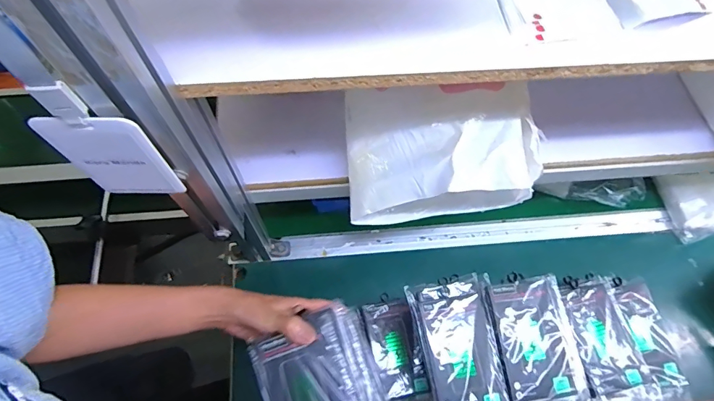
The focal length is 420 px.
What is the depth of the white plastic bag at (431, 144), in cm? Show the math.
Edges: (346, 153), (539, 153)
True span ≈ 24.2 cm
Apparent span = 539 - 346 = 193 px
Distance = focal length · true span / apparent span = 420 · 24.2 / 193 = 52.7 cm
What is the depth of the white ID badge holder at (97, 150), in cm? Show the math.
Edges: (28, 121), (186, 190)
True span ≈ 12.9 cm
Apparent span = √((186 - 28)² + (190 - 121)²) = 172 px
Distance = focal length · true span / apparent span = 420 · 12.9 / 172 = 31.5 cm
